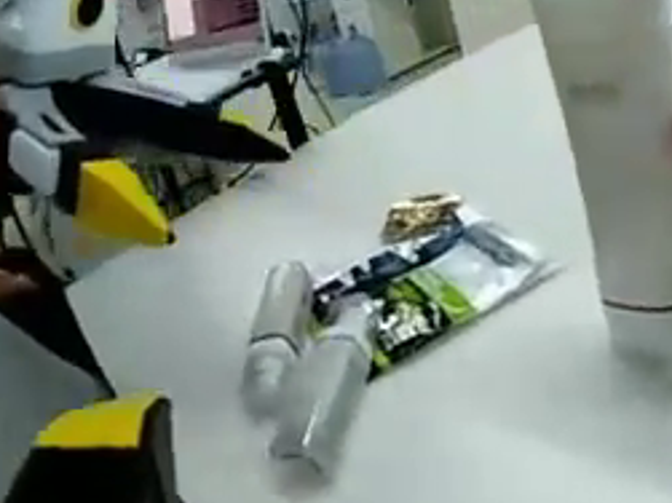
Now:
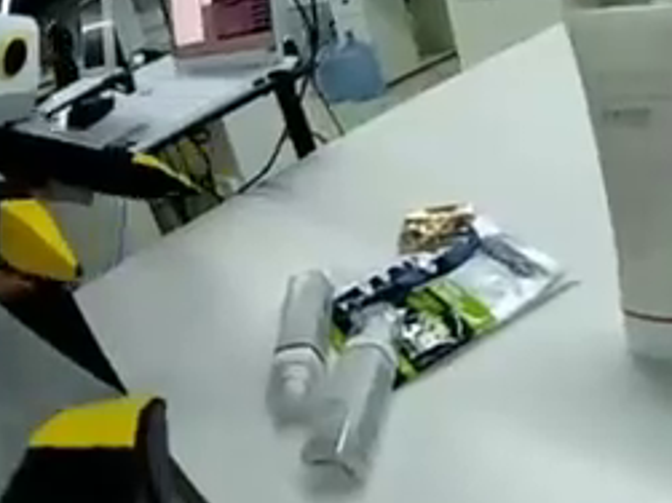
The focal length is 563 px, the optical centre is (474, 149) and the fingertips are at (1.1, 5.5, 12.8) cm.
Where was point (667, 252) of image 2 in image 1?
[644, 236]
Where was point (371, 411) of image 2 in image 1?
[340, 404]
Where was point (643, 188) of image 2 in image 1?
[616, 168]
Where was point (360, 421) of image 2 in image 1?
[328, 414]
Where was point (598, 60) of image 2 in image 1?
[561, 30]
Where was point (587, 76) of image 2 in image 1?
[551, 48]
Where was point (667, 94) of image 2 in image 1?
[637, 66]
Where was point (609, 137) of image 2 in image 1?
[577, 114]
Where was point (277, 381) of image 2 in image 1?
[251, 373]
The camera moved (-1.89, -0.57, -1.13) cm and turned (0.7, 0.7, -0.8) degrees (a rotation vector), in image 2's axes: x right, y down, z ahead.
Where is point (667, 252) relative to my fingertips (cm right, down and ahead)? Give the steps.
In image 1: (644, 236)
Lens distortion: too large to triangulate
Estimated depth: about 25.1 cm
Right of the camera: about 9.1 cm
Down from the camera: about 4.9 cm
Offset = (right, down, depth) - fingertips = (9.1, 4.9, 25.1) - (1.1, 5.5, 12.8) = (8.0, -0.6, 12.3) cm
Is that point where the fingertips would close? no
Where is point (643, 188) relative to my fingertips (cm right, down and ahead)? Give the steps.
In image 1: (616, 168)
Lens distortion: too large to triangulate
Estimated depth: about 24.5 cm
Right of the camera: about 7.6 cm
Down from the camera: about 1.8 cm
Offset = (right, down, depth) - fingertips = (7.6, 1.8, 24.5) - (1.1, 5.5, 12.8) = (6.5, -3.7, 11.7) cm
Is that point where the fingertips would close? no
